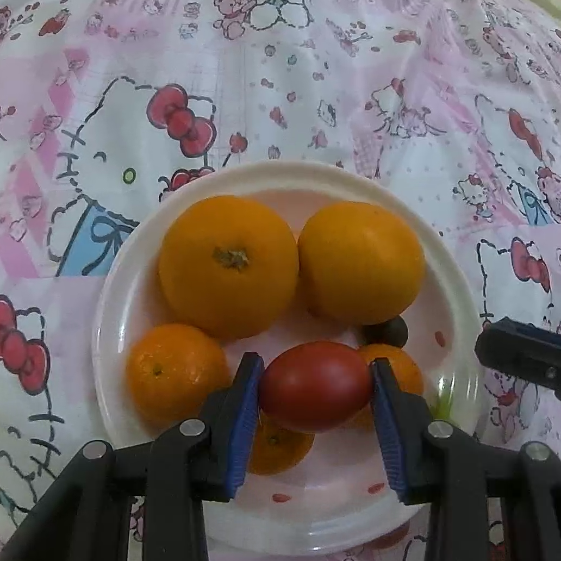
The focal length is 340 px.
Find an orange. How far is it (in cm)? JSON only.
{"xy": [229, 254], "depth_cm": 11.9}
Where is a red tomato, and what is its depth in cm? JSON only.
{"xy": [313, 387], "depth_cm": 10.1}
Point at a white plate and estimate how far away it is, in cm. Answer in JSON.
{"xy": [335, 502], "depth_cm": 13.8}
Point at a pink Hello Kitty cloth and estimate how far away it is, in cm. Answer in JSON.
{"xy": [93, 73], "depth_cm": 15.5}
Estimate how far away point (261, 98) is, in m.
0.187
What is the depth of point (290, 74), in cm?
19.2
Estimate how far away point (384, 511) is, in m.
0.132
